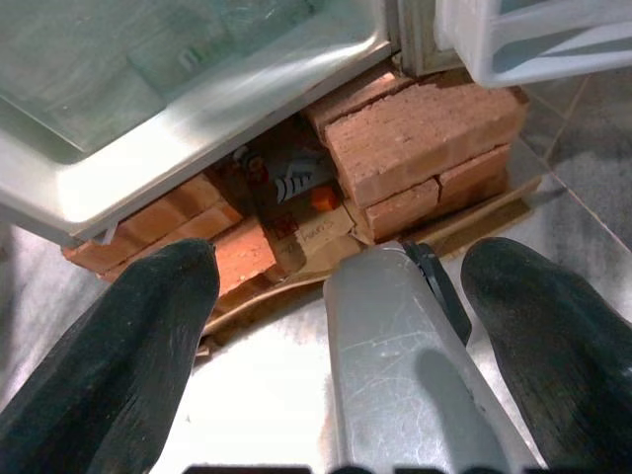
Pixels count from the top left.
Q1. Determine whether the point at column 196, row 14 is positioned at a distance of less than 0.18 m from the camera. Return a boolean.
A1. False

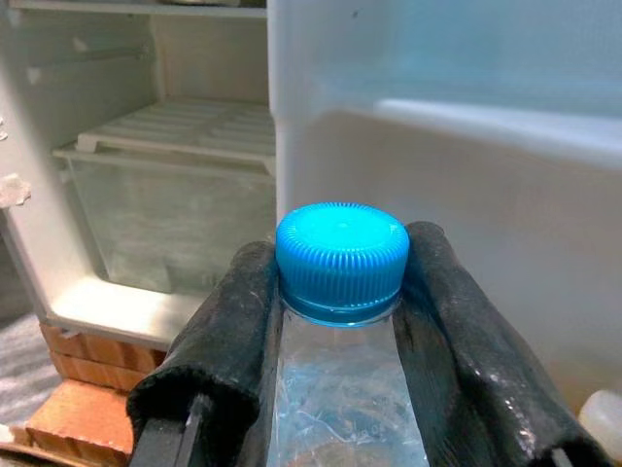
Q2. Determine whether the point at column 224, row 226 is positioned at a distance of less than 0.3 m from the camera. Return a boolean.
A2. False

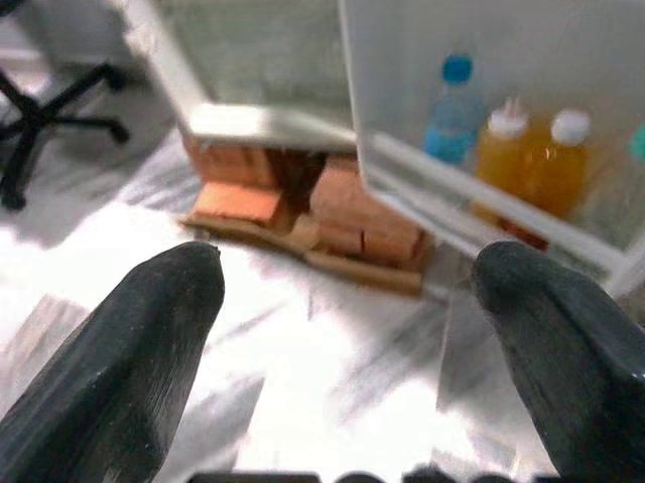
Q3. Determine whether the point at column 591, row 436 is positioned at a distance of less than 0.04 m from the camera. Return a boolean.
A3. False

